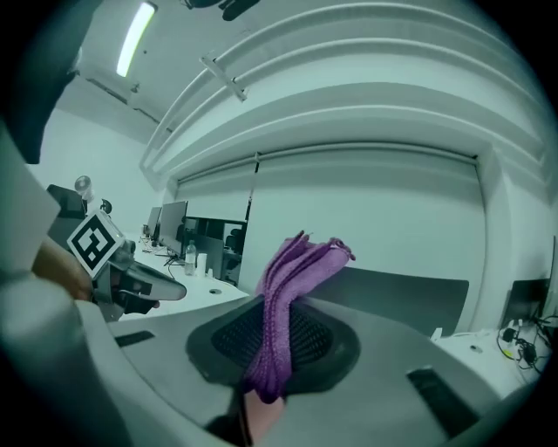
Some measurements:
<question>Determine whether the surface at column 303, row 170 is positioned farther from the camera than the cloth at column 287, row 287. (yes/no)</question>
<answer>Yes</answer>
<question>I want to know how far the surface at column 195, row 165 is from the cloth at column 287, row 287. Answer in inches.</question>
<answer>It comes to 69.5 inches.</answer>
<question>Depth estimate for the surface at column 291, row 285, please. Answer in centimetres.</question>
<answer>The depth is 9.4 centimetres.</answer>
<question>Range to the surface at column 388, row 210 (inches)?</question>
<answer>Around 23.9 inches.</answer>
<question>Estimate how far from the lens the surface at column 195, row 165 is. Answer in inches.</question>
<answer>Somewhere near 52.2 inches.</answer>
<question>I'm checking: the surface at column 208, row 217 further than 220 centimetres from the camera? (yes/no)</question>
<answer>No</answer>
